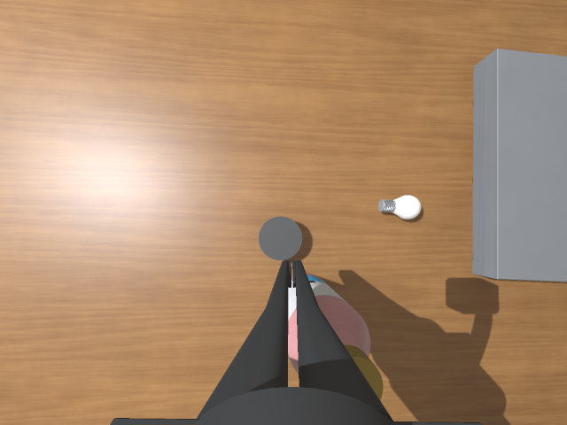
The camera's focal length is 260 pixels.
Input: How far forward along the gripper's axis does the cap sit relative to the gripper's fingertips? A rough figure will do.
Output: 8 centimetres
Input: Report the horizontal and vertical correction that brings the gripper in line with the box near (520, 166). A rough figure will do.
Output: right by 25 centimetres, up by 5 centimetres
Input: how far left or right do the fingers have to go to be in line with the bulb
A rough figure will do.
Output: right by 12 centimetres
